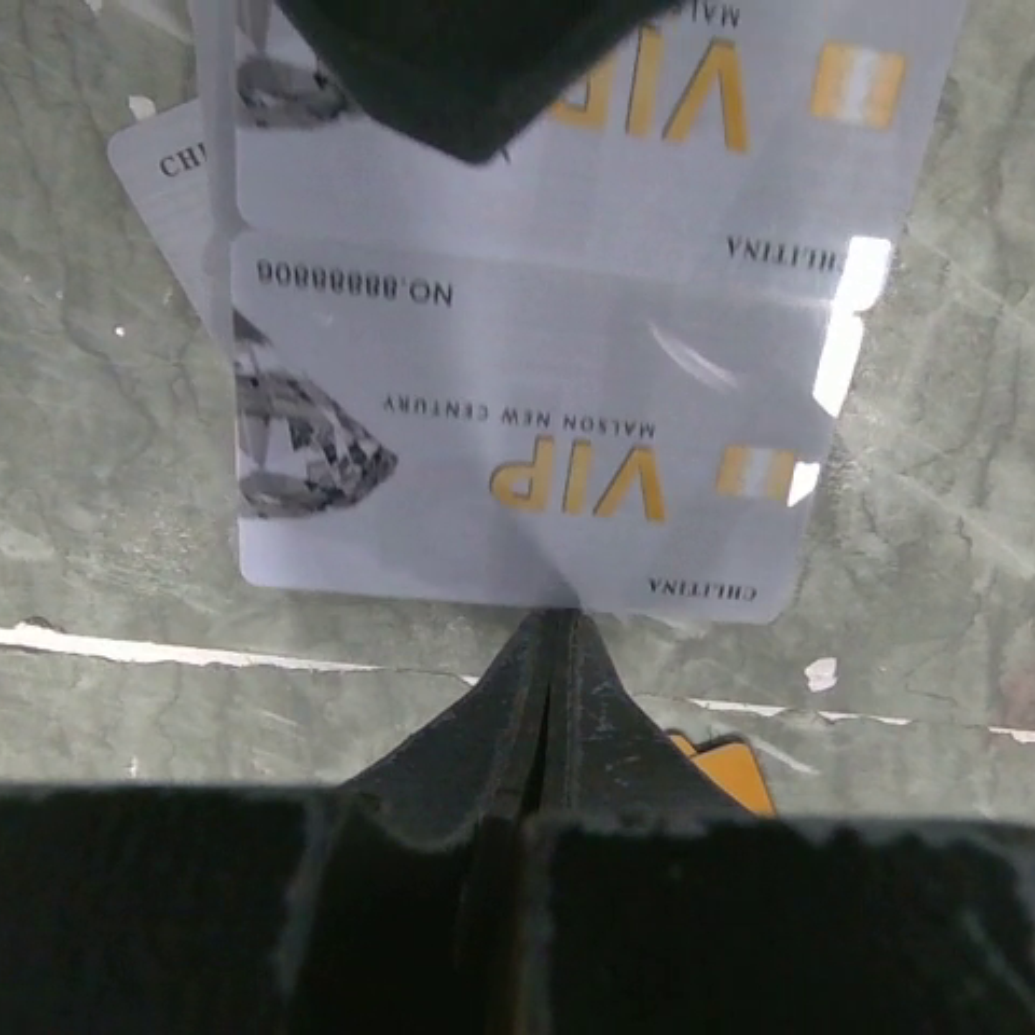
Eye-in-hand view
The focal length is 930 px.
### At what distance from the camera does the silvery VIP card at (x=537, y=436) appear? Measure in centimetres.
13.4cm

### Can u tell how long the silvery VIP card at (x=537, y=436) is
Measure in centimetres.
8.5cm

